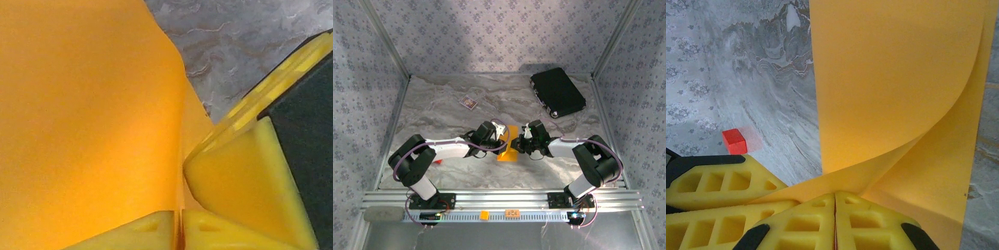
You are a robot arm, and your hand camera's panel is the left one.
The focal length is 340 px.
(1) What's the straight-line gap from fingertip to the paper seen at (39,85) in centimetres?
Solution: 7.3
